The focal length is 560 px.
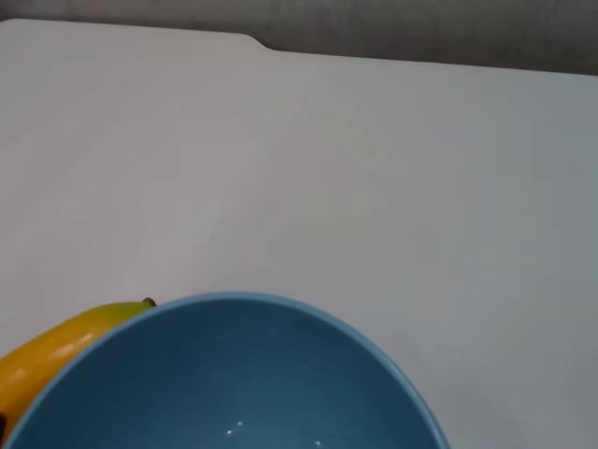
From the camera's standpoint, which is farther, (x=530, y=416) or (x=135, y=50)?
(x=135, y=50)

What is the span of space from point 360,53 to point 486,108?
6.74 inches

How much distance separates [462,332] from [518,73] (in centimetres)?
26.5

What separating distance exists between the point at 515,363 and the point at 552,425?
0.119ft

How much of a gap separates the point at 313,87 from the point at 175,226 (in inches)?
7.69

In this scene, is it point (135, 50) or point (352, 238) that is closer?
point (352, 238)

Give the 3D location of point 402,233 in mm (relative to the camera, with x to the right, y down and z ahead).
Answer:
(66, 5, 385)

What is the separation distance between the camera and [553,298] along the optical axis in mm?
329

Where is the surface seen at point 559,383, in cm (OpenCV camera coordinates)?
(13.1, 8.1, 29.4)

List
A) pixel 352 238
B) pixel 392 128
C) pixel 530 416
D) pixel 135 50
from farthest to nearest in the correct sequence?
pixel 135 50 > pixel 392 128 > pixel 352 238 > pixel 530 416

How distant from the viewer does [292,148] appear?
474 millimetres

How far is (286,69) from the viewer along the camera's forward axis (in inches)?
22.14

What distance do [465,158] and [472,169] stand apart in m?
0.014

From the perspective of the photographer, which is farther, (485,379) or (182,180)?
(182,180)

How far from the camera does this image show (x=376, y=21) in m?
0.543

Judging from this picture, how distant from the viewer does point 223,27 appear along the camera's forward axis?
633 mm

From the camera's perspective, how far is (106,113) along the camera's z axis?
56.7 centimetres

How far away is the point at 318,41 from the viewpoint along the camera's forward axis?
1.935 feet

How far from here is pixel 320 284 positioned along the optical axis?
36.8 cm

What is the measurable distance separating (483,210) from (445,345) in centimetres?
11.0

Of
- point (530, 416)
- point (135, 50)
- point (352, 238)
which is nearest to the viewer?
point (530, 416)

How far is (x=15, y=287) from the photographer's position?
1.379 feet

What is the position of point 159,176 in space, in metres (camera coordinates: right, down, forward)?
(-0.124, -0.042, 0.482)
